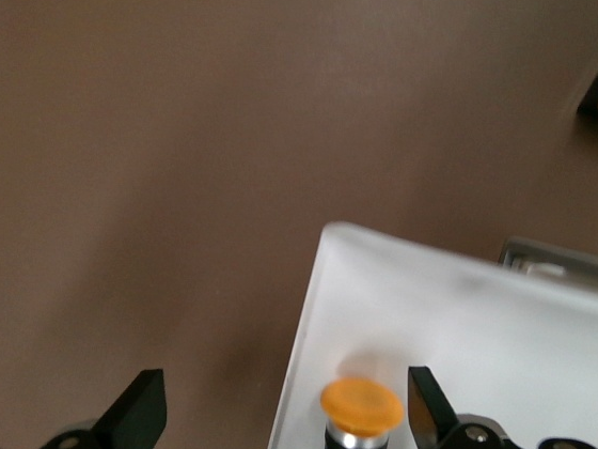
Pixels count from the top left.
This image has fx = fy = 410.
find the forward offset of the drawer at (x=483, y=330) from the fingertips along the gripper's pointing direction
30 mm
Robot, how far up or down in your own frame do you need to shift to line up with the drawer at (x=483, y=330)?
7 mm up
Along the direction of approach, how far does the yellow button at (x=361, y=414) lie ahead of the tips?
23 mm
Where does the drawer at (x=483, y=330) sit, left or right, with respect to the gripper?
right
Relative to my gripper, is the yellow button at (x=361, y=414) on the left or the right?
right
